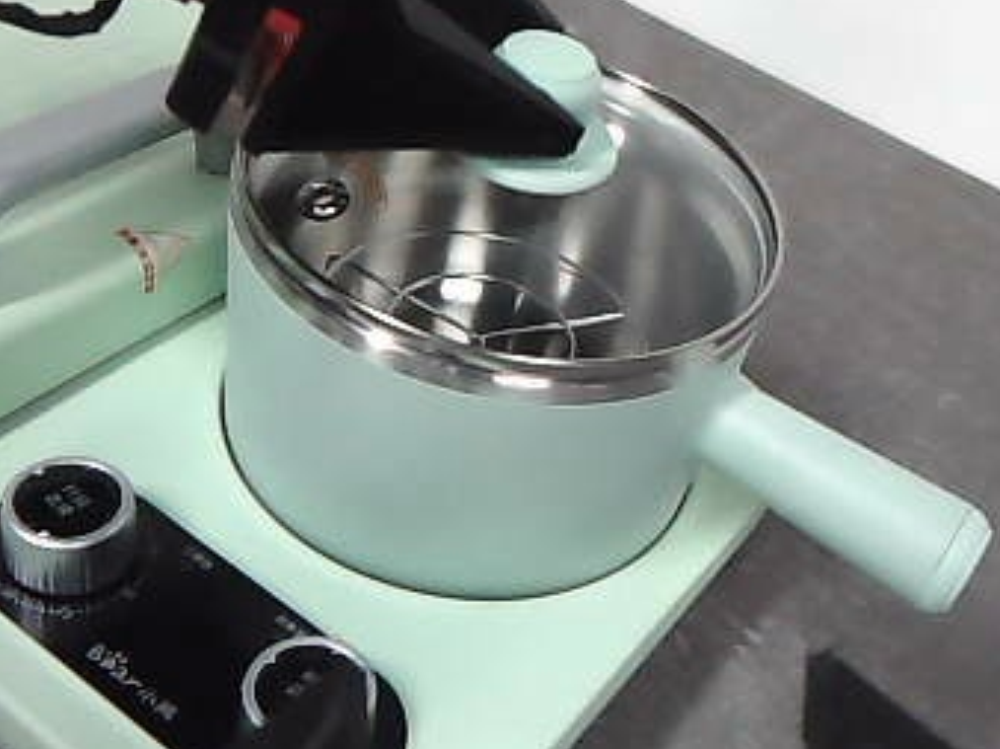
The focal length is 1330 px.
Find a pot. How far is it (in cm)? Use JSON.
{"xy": [483, 371], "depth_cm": 32.5}
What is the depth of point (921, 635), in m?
0.485
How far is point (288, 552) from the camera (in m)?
0.380
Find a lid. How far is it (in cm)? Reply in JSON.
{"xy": [634, 211], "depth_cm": 42.6}
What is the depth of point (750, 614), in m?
0.473
